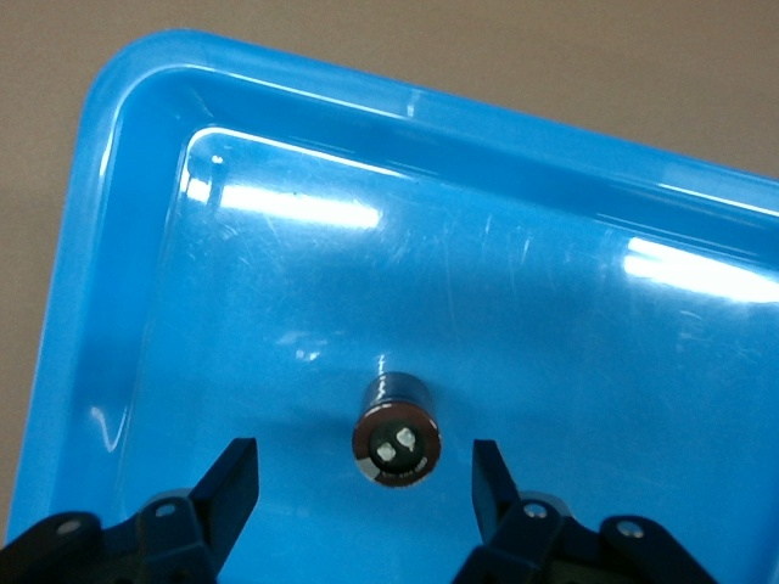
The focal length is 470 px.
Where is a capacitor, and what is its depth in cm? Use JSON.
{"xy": [396, 438], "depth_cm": 15.4}
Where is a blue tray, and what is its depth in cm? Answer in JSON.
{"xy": [290, 228], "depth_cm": 19.1}
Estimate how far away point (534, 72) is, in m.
0.187
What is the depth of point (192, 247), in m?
0.192
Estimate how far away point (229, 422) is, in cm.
19.9
